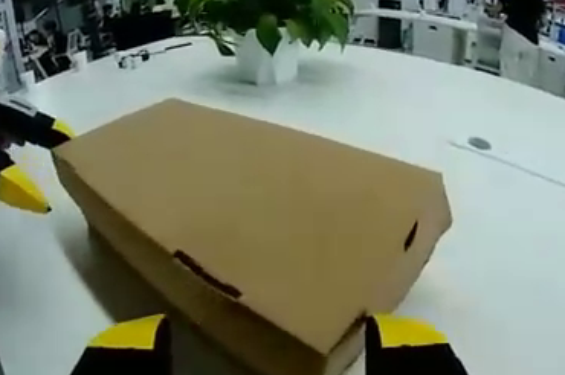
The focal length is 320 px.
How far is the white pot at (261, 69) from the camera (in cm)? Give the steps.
True span ~ 13.5 cm
Edges: (237, 57), (298, 57)
Span in the image = 298 - 237 = 61 px
Distance from the camera = focal length * true span / span in the image = 320 * 13.5 / 61 = 70.8 cm
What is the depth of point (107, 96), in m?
0.750
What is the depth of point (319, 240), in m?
0.142
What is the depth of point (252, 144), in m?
0.233
